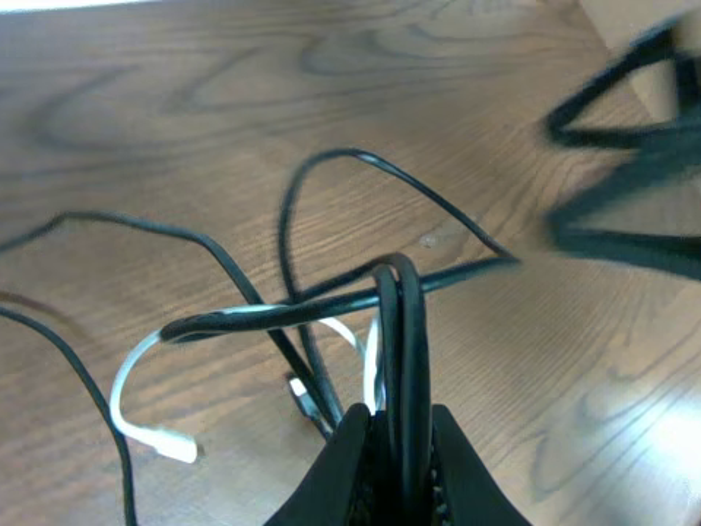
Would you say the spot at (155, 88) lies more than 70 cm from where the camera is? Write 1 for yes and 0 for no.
0
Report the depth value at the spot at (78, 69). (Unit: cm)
I'd say 39.9 cm.
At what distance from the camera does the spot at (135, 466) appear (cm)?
Depth: 32.4 cm.
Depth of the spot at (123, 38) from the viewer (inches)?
Estimated at 16.7 in.
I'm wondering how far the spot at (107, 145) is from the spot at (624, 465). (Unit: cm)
I get 58.1 cm.
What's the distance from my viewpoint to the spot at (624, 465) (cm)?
Its depth is about 48.0 cm.
